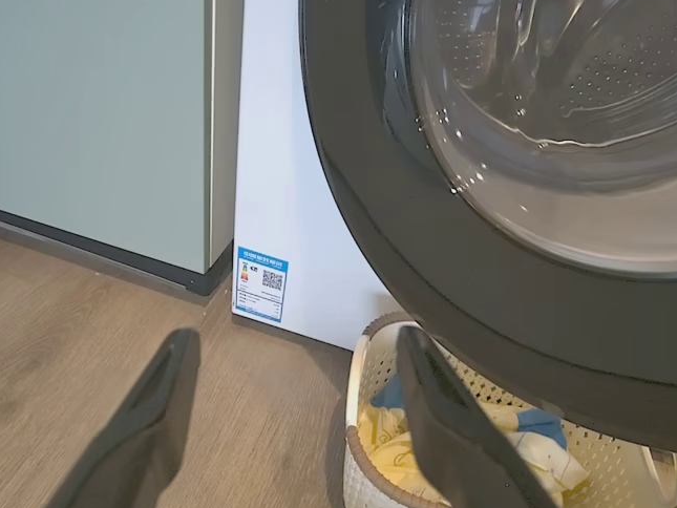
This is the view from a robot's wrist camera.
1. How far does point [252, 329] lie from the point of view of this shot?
Point [252, 329] sits about 73.1 centimeters away.
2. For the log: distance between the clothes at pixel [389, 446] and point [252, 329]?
~28.5 centimeters
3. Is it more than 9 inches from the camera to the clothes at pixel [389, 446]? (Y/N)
Y
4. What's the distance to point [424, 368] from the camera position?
8.5 centimeters from the camera.
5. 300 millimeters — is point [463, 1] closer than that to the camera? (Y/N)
N
